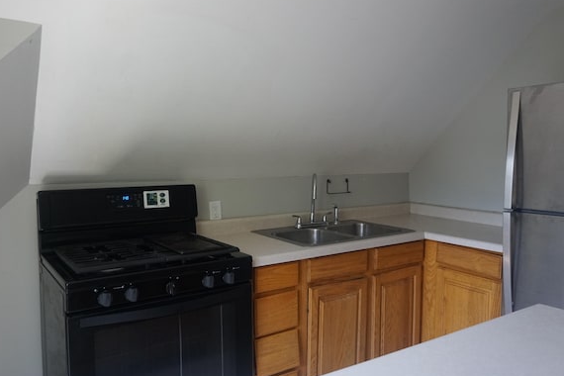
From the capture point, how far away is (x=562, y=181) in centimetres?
195

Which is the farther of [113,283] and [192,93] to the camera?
[192,93]

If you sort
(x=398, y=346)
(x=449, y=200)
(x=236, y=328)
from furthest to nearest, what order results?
1. (x=449, y=200)
2. (x=398, y=346)
3. (x=236, y=328)

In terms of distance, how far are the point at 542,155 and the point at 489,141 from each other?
86 cm

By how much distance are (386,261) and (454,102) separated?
1.14 meters

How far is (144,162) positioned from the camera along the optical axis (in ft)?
7.36

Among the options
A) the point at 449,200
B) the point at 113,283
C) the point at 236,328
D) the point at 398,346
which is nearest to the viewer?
the point at 113,283

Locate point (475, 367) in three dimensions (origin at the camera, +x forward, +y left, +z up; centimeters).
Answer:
(92, -38, -35)

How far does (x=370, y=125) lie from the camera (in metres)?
2.73

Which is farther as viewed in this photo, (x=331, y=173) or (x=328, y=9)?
(x=331, y=173)

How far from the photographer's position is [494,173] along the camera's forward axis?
283 centimetres

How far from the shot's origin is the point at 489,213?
2841 mm

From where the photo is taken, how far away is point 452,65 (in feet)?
8.51

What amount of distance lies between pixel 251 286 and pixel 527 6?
2.00 m

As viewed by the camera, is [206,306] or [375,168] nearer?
[206,306]

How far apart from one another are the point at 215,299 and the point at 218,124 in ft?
2.75

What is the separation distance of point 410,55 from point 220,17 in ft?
3.58

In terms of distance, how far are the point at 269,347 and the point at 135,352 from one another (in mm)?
640

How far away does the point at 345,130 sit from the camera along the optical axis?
2.67 m

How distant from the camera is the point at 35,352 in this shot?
2064mm

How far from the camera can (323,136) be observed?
2628 millimetres

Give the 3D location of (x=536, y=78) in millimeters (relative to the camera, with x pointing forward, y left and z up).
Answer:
(2623, -1429, 613)

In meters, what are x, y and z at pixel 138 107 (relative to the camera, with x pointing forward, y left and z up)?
(1.91, 0.59, 0.33)
